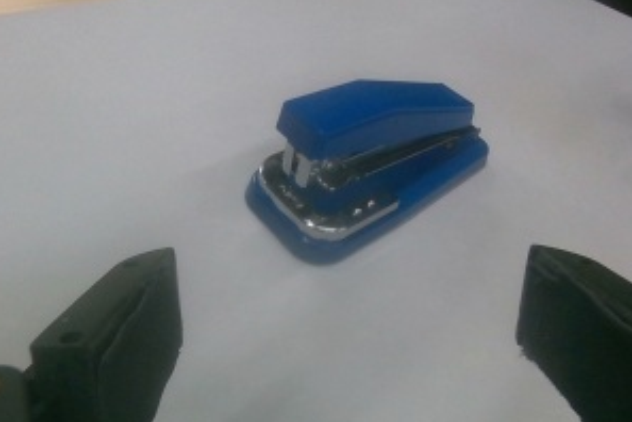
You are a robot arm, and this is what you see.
What is the maximum extent of the stapler at <384, 145>? -> 11.3 cm
